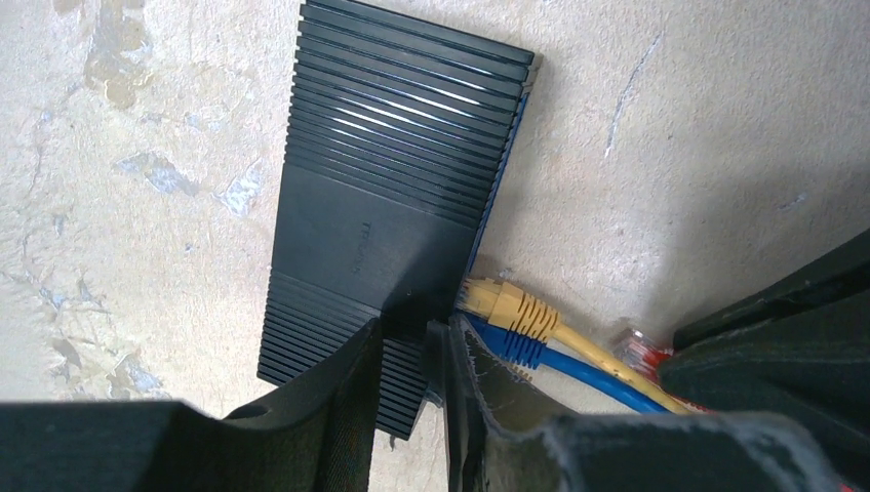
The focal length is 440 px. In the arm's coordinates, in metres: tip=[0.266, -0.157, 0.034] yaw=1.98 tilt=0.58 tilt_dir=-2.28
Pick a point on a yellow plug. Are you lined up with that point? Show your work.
Yellow plug: at (512, 310)
Spot straight below the gripper: (418, 322)
Gap right in the image ≈ 0.031 m
Gap up in the image ≈ 0.005 m
Image right, in the arm's axes = (cos(yaw), sin(yaw)) = (cos(1.98), sin(1.98)) = (-0.398, 0.917)
Image up, in the arm's axes = (-sin(yaw), cos(yaw)) = (-0.917, -0.398)
Move = gap right * image right + gap up * image up = 0.031 * (-0.398, 0.917) + 0.005 * (-0.917, -0.398) = (-0.017, 0.026) m
Target = tip + move = (0.266, -0.157) + (-0.017, 0.026) = (0.249, -0.131) m
Distance to move = sqrt((-0.017)^2 + 0.026^2) = 0.031 m
Lined up (within 0.02 m)? 0.031 >= 0.02, so no
